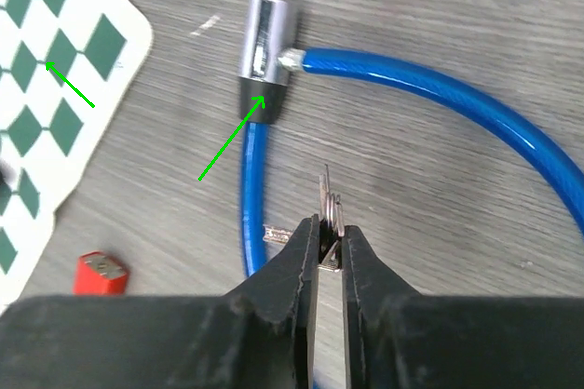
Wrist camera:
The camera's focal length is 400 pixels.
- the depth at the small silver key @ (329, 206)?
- 14.4 centimeters
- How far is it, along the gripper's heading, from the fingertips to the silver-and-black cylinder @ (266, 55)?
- 9.3 centimeters
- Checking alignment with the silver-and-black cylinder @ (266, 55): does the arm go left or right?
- Left
